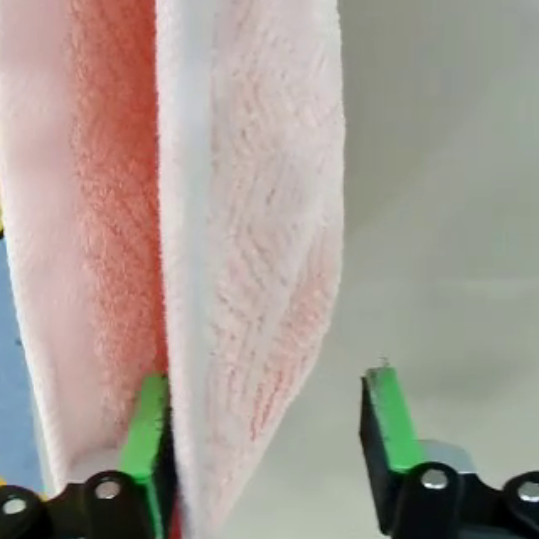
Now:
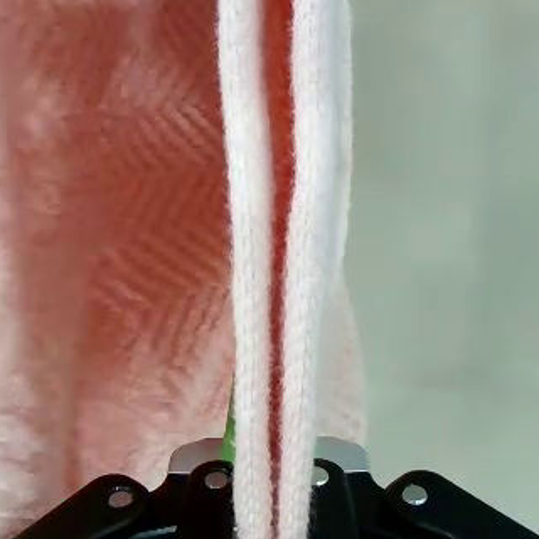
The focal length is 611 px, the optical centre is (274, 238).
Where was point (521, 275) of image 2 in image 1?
[472, 258]
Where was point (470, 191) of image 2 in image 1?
[420, 172]
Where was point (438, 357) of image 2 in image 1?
[389, 339]
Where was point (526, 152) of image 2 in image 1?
[477, 134]
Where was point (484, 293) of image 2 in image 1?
[434, 276]
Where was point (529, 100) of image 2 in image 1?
[481, 81]
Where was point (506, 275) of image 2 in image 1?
[457, 258]
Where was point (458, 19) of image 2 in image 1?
out of view
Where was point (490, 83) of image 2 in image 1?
[442, 64]
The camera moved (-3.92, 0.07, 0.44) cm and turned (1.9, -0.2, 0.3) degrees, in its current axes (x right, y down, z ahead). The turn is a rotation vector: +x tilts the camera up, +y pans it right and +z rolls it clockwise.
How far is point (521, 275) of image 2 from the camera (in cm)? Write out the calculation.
In image 1: (472, 258)
Lens distortion: too large to triangulate
Estimated depth ≈ 46.8 cm
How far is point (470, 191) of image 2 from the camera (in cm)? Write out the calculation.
In image 1: (420, 172)
Lens distortion: too large to triangulate
Estimated depth ≈ 46.7 cm
